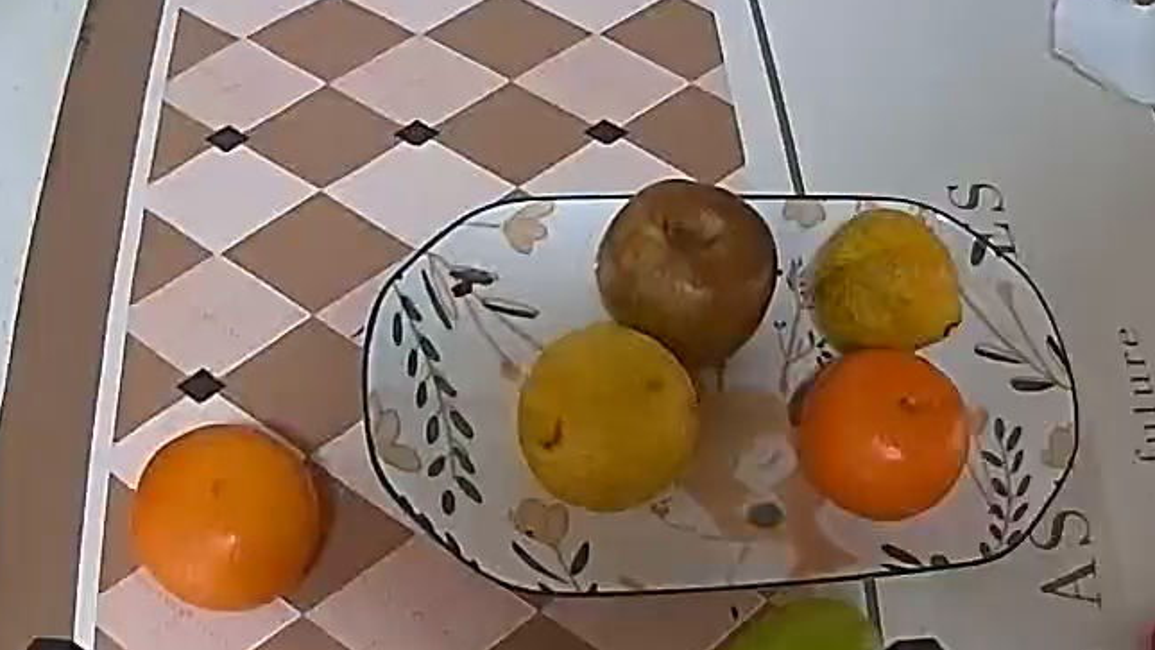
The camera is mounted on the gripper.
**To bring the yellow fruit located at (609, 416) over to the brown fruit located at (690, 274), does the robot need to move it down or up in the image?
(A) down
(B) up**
B

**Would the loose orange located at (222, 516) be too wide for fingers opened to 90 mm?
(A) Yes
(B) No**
B

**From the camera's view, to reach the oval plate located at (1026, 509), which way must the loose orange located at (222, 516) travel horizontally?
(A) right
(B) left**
A

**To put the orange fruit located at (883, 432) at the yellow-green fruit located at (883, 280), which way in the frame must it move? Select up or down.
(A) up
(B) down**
A

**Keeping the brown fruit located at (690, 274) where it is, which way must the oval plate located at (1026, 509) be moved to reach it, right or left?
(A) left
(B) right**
A

